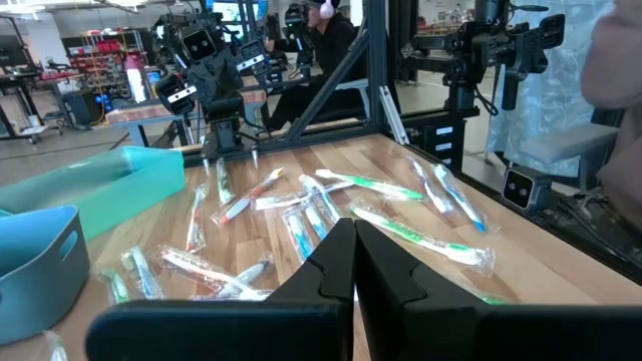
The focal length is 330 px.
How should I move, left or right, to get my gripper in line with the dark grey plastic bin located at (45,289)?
My answer: left.
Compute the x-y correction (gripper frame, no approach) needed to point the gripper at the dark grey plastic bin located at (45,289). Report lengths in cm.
It's 27.7 cm to the left and 14.6 cm down in the gripper's frame.
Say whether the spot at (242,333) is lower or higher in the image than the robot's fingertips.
The spot at (242,333) is lower in the image.
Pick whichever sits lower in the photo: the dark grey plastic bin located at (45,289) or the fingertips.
The dark grey plastic bin located at (45,289) is lower in the photo.
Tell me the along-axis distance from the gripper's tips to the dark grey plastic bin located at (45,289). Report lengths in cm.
Estimated 15.8 cm.
